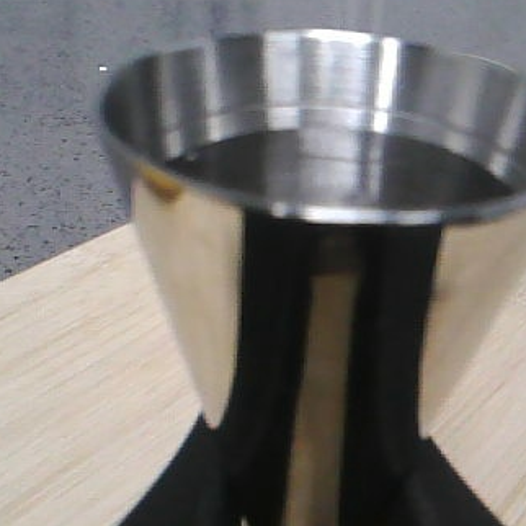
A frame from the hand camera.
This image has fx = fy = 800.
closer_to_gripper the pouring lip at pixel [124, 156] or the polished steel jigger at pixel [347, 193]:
the polished steel jigger
